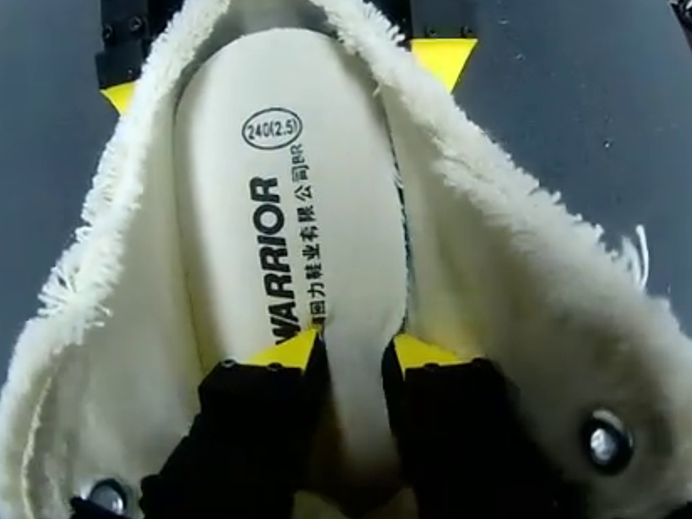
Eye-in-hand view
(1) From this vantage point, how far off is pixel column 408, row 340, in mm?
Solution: The depth is 99 millimetres.
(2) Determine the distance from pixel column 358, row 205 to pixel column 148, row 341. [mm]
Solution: Roughly 65 millimetres in a straight line.
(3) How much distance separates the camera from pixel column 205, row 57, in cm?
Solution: Its depth is about 8.3 centimetres.
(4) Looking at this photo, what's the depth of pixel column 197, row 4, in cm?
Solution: The camera is 7.1 centimetres from pixel column 197, row 4.
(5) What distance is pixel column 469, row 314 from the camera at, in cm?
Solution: The camera is 8.0 centimetres from pixel column 469, row 314.
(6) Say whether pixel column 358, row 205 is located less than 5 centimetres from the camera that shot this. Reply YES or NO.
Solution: NO
